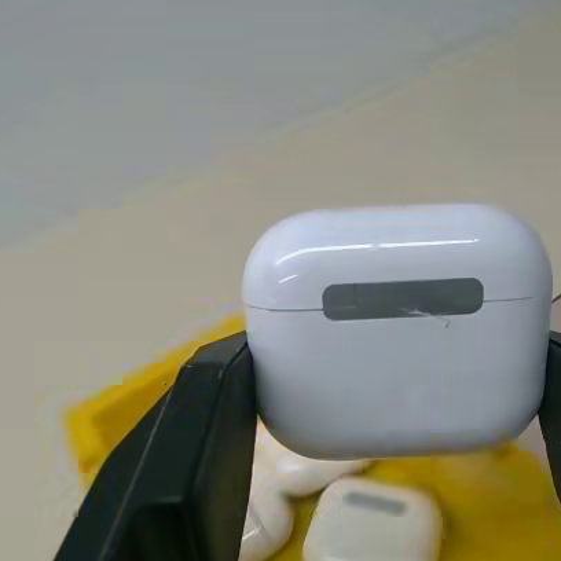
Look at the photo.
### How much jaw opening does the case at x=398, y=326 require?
0.048 meters

